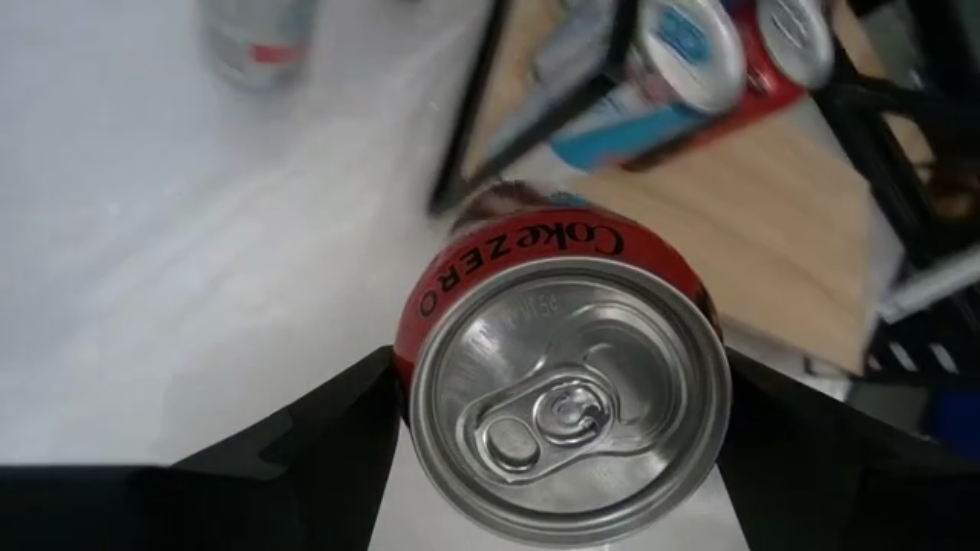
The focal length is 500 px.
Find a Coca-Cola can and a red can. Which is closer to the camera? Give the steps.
Coca-Cola can: pixel (562, 365), depth ~ 8.2 cm
Red can: pixel (784, 29), depth ~ 22.8 cm
Compare the depths: 8.2 < 22.8
Closer to the camera: Coca-Cola can
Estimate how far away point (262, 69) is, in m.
0.255
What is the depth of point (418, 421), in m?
0.084
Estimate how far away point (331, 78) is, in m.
0.299
